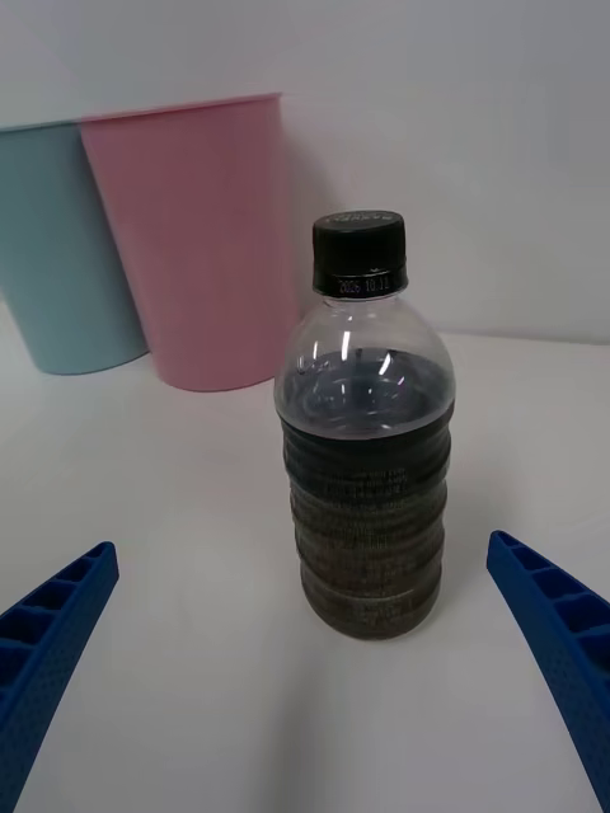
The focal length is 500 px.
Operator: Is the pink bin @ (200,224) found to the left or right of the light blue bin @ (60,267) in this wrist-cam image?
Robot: right
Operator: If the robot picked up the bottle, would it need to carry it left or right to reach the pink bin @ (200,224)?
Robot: left
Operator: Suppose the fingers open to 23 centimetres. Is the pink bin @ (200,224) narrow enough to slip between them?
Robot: yes
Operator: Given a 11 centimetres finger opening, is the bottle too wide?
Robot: no
